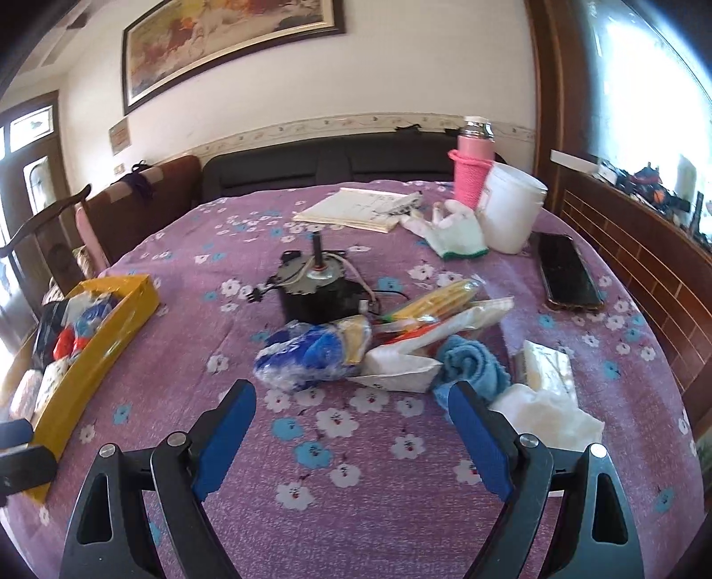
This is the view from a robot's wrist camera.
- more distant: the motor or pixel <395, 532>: the motor
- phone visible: yes
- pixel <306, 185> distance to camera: 1391 mm
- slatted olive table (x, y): not visible
